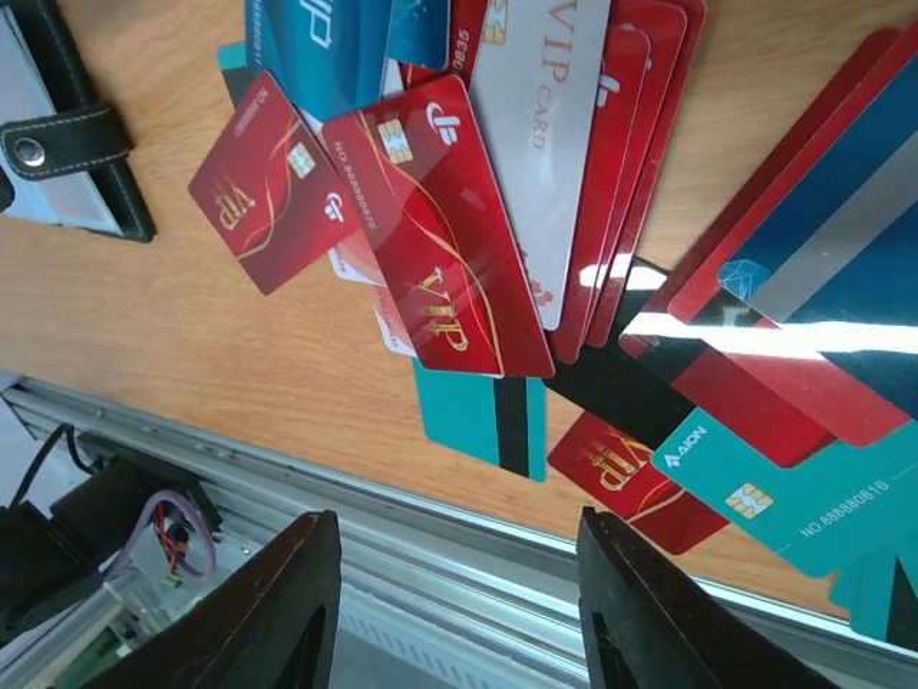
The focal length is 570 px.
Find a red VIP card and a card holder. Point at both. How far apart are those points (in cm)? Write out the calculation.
Red VIP card: pixel (409, 154), depth: about 15.1 cm
Card holder: pixel (81, 139), depth: about 21.6 cm
Gap across the image: about 13.6 cm
Depth gap = 21.6 - 15.1 = 6.5 cm
Total distance = sqrt(gap across the image^2 + depth gap^2) = sqrt(13.6^2 + 6.5^2) = 15.1 cm
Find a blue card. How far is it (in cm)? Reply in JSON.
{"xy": [320, 46], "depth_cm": 15.0}
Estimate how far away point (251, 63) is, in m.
0.172
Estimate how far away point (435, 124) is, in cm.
14.1
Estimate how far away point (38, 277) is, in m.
0.386
